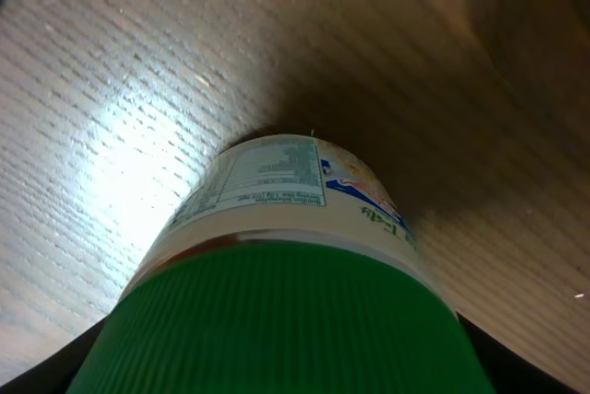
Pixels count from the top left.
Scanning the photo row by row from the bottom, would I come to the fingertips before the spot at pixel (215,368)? no
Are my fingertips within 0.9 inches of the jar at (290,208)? no
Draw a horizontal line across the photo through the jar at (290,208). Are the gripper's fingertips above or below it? below
